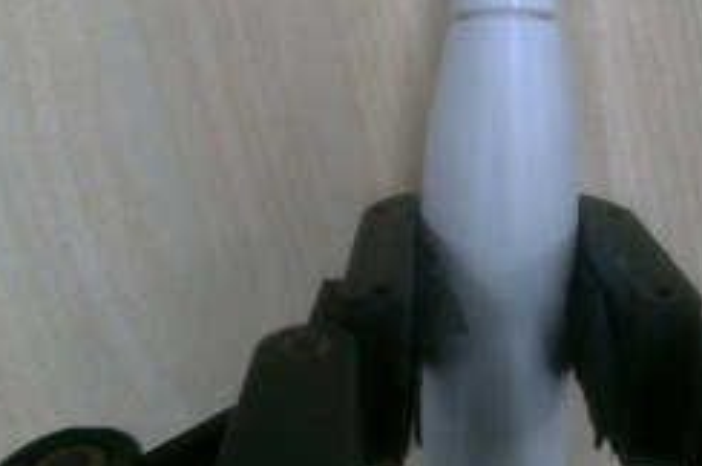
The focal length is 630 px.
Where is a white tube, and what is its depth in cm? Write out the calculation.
Location: (499, 182)
Edge pixels: (421, 200), (576, 202)
Apparent size = √((576 − 421)² + (202 − 200)²) = 155 px
Physical size ≈ 2.1 cm
Distance = focal length × physical size ÷ apparent size = 630 × 2.1 ÷ 155 = 8.5 cm
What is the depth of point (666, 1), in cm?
10.8
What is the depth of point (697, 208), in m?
0.116
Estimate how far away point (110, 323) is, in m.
0.112
